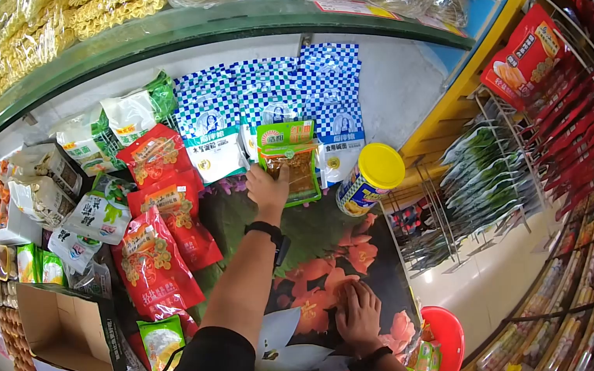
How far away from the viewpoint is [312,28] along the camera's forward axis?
0.187 metres

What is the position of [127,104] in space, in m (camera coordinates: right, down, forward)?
(-0.396, -0.184, 0.433)

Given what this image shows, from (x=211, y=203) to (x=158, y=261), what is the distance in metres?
0.203

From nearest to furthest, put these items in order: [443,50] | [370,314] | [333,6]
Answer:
[333,6] → [443,50] → [370,314]

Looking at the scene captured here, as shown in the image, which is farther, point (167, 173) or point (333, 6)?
point (167, 173)

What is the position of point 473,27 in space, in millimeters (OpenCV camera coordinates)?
(259, -224, 216)

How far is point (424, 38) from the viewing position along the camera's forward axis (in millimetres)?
230

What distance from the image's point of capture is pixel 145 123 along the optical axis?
0.479 m

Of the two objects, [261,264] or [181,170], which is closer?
[261,264]

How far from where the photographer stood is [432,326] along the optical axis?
808mm

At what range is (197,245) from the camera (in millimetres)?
498

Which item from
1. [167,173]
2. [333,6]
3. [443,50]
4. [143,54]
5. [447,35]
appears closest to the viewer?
[143,54]

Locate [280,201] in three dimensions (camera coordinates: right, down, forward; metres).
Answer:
(-0.036, 0.034, 0.510)

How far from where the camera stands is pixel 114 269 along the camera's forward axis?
0.441 m

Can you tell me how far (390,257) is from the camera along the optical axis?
575mm

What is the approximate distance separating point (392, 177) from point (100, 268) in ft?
2.193

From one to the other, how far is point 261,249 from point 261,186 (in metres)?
0.162

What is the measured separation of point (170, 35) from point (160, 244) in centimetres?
43.8

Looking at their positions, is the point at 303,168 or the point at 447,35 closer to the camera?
the point at 447,35

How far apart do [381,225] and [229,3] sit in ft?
1.959

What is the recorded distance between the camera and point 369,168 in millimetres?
448

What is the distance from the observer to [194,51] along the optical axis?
47.0 cm

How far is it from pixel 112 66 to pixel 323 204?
548 millimetres
